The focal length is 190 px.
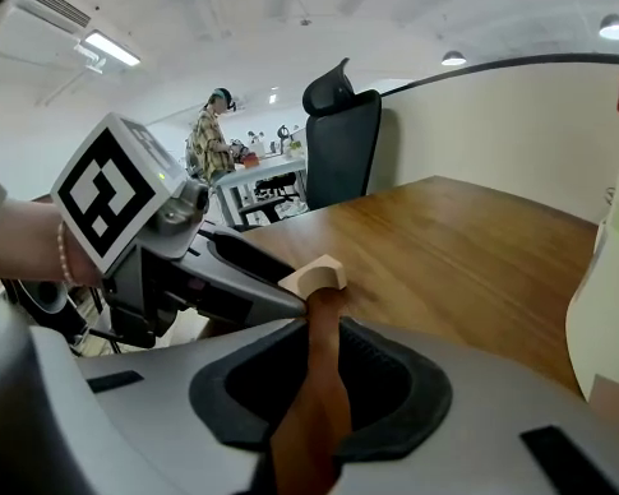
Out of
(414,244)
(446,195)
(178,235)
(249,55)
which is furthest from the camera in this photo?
(249,55)

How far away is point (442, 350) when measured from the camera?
0.07 metres

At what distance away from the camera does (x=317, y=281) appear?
20.0cm

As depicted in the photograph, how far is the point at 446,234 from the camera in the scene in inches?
9.01

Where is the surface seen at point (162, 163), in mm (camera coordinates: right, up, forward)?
(-98, 52, 104)

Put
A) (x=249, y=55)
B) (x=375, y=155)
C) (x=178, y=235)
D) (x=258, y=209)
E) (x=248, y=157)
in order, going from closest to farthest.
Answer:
(x=178, y=235), (x=375, y=155), (x=258, y=209), (x=248, y=157), (x=249, y=55)

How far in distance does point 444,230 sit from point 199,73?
4875mm

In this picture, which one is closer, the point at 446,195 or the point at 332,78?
the point at 446,195

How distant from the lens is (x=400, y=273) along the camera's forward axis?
0.20 m

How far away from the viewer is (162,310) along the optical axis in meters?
0.13

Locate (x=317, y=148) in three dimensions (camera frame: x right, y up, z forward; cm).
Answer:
(3.1, 45.5, 81.7)

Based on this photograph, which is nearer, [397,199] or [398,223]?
[398,223]

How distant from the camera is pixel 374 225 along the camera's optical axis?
0.982ft

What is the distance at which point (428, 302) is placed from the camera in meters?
0.15

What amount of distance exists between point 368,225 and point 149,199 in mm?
284

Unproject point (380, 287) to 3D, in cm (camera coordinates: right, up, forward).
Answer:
(7.2, -4.2, 18.8)

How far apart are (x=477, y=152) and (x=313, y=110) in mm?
697

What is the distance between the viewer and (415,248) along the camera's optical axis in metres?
0.23

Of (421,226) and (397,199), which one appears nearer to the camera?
(421,226)

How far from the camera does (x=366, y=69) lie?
9.834 feet

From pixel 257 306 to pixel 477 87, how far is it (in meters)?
0.54

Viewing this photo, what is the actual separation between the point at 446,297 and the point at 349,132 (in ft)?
2.09

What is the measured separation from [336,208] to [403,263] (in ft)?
0.74
